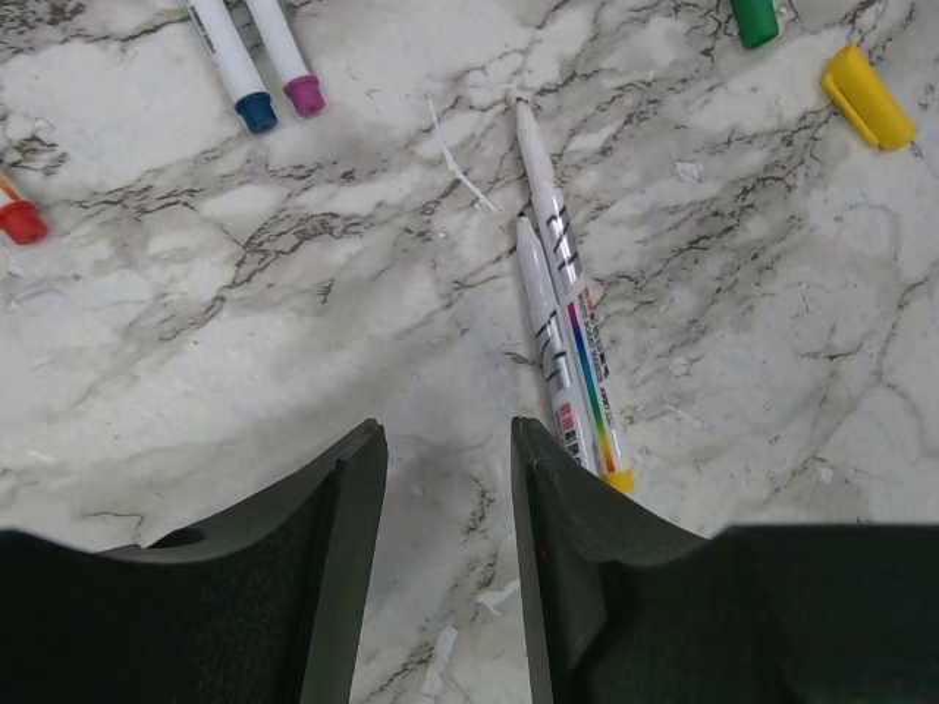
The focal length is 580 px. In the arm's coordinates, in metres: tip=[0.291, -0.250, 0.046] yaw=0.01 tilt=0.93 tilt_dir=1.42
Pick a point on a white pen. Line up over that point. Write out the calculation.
White pen: pixel (572, 289)
Where the gripper would land: (430, 422)
Offset right in the picture ≈ 0.043 m
Offset up in the picture ≈ 0.042 m
Picture right, in the arm's axes = (cos(yaw), sin(yaw)) = (cos(0.01), sin(0.01)) = (1.000, 0.010)
Picture up, in the arm's axes = (-sin(yaw), cos(yaw)) = (-0.010, 1.000)
Move = offset right * picture right + offset up * picture up = 0.043 * (1.000, 0.010) + 0.042 * (-0.010, 1.000) = (0.043, 0.042) m
Target = tip + move = (0.291, -0.250) + (0.043, 0.042) = (0.334, -0.208) m
Distance to move = sqrt(0.043^2 + 0.042^2) = 0.060 m
Lined up before the move (within 0.02 m)? 0.060 >= 0.02, so no
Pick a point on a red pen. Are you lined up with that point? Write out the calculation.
Red pen: pixel (21, 220)
Where the gripper would land: (430, 422)
Offset right in the picture ≈ -0.109 m
Offset up in the picture ≈ 0.056 m
Picture right, in the arm's axes = (cos(yaw), sin(yaw)) = (cos(0.01), sin(0.01)) = (1.000, 0.010)
Picture up, in the arm's axes = (-sin(yaw), cos(yaw)) = (-0.010, 1.000)
Move = offset right * picture right + offset up * picture up = -0.109 * (1.000, 0.010) + 0.056 * (-0.010, 1.000) = (-0.110, 0.055) m
Target = tip + move = (0.291, -0.250) + (-0.110, 0.055) = (0.181, -0.195) m
Distance to move = sqrt((-0.110)^2 + 0.055^2) = 0.123 m
Lined up (within 0.02 m)? 0.123 >= 0.02, so no
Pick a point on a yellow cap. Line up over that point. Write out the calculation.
Yellow cap: pixel (853, 84)
Where the gripper would land: (430, 422)
Offset right in the picture ≈ 0.151 m
Offset up in the picture ≈ 0.117 m
Picture right, in the arm's axes = (cos(yaw), sin(yaw)) = (cos(0.01), sin(0.01)) = (1.000, 0.010)
Picture up, in the arm's axes = (-sin(yaw), cos(yaw)) = (-0.010, 1.000)
Move = offset right * picture right + offset up * picture up = 0.151 * (1.000, 0.010) + 0.117 * (-0.010, 1.000) = (0.150, 0.119) m
Target = tip + move = (0.291, -0.250) + (0.150, 0.119) = (0.441, -0.131) m
Distance to move = sqrt(0.150^2 + 0.119^2) = 0.191 m
Lined up before the move (within 0.02 m)? 0.191 >= 0.02, so no
